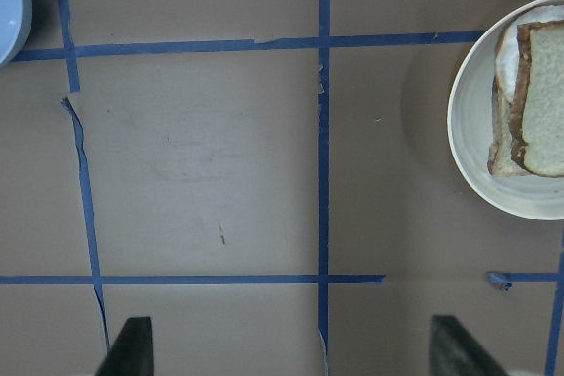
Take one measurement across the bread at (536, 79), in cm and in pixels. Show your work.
Actual size ≈ 13.3 cm
Endpoints: (536, 23), (536, 174)
Apparent size = 174 − 23 = 151 px
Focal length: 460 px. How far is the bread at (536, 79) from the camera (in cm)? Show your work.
Depth = focal length × actual size ÷ apparent size = 460 × 13.3 ÷ 151 = 40.5 cm
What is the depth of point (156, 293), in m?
0.50
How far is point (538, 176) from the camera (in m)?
0.44
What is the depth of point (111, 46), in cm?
43.9
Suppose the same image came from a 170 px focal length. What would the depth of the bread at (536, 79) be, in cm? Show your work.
Depth = focal length × actual size ÷ apparent size = 170 × 13.3 ÷ 151 = 15.0 cm
